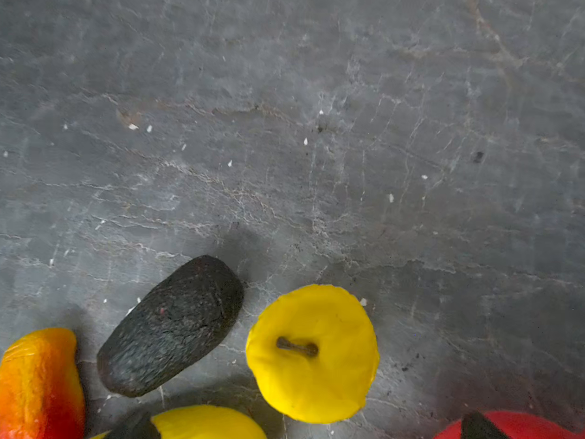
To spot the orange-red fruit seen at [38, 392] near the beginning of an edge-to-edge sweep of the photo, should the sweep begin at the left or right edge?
left

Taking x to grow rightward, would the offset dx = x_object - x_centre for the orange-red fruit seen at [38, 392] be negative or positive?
negative

